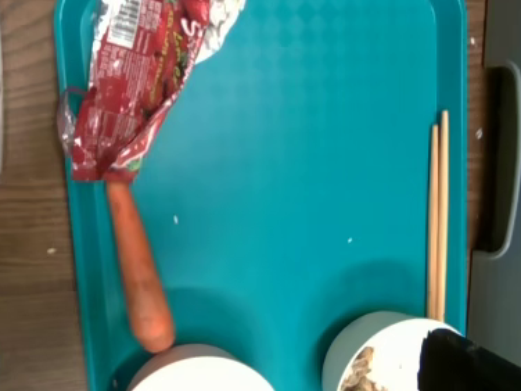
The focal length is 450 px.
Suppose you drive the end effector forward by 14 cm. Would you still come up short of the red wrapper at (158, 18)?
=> yes
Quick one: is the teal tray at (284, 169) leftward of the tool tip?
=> no
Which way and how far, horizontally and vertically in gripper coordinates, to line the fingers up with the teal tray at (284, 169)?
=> right by 5.8 cm / down by 6.7 cm
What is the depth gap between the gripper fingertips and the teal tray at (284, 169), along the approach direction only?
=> around 24.2 cm
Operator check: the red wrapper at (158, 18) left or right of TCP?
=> left
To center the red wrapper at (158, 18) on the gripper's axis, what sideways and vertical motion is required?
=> left by 3.0 cm / up by 4.3 cm
